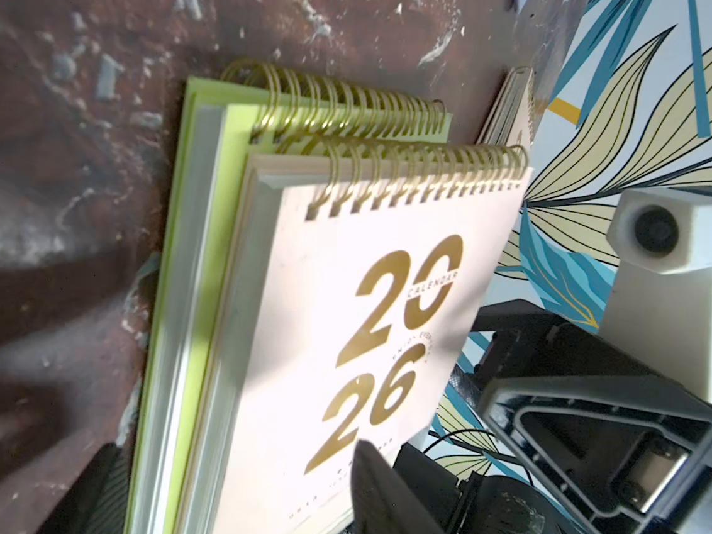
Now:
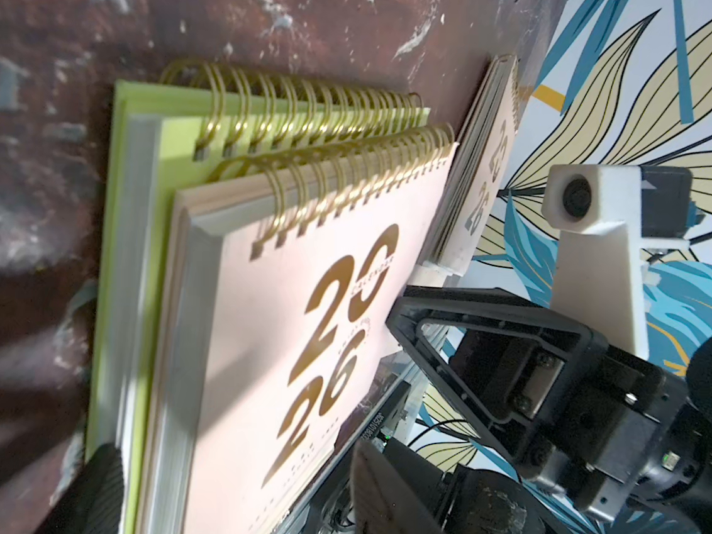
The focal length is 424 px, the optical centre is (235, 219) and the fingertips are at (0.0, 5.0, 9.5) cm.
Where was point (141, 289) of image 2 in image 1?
[200, 254]
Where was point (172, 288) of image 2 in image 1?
[237, 240]
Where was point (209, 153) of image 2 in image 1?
[262, 139]
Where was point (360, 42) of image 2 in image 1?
[388, 51]
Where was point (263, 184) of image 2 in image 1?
[322, 163]
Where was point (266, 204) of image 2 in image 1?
[322, 177]
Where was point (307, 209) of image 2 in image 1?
[359, 187]
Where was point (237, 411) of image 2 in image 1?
[279, 378]
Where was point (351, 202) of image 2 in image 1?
[406, 195]
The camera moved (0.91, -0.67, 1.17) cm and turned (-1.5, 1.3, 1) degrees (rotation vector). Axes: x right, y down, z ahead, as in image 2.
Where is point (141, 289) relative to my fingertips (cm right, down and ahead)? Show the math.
In image 1: (200, 254)
Lens distortion: small
Without the rotation = (200, 254) rotated by (1.5, -1.3, -1) degrees = (191, 244)
Disparity in x = 191 - 141 = 50 px
Pixels from centre = 191 - 235 = -44 px
Depth = (focal length * move right - pixels from centre * move ahead) / disparity = (424 * 0.91 - (-44) * 1.17) / 50 = (385.84 - (-51.48)) / 50 = 437.32 / 50 = 8.7 cm
Right of the camera: about -1.9 cm
Down from the camera: about 1.3 cm
From the fingertips = (right, down, depth) - fingertips = (-1.9, 1.3, 8.7) - (0.0, 5.0, 9.5) = (-1.9, -3.7, -0.8) cm
Between the fingers? no
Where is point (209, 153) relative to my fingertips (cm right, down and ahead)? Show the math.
In image 1: (262, 139)
Lens distortion: small
Without the rotation = (262, 139) rotated by (1.5, -1.3, -1) degrees = (251, 127)
Disparity in x = 251 - 209 = 42 px
Pixels from centre = 251 - 235 = 16 px
Depth = (focal length * move right - pixels from centre * move ahead) / disparity = (424 * 0.91 - 16 * 1.17) / 42 = (385.84 - 18.72) / 42 = 367.12 / 42 = 8.7 cm
Right of the camera = (x - centre x) * depth / focal length = (209 - 235) * 8.7 / 424 = -0.5 cm
Down from the camera = (y - centre y) * depth / focal length = (153 - 219) * 8.7 / 424 = -1.4 cm
From the fingertips = (right, down, depth) - fingertips = (-0.5, -1.4, 8.7) - (0.0, 5.0, 9.5) = (-0.5, -6.4, -0.8) cm
Between the fingers? no
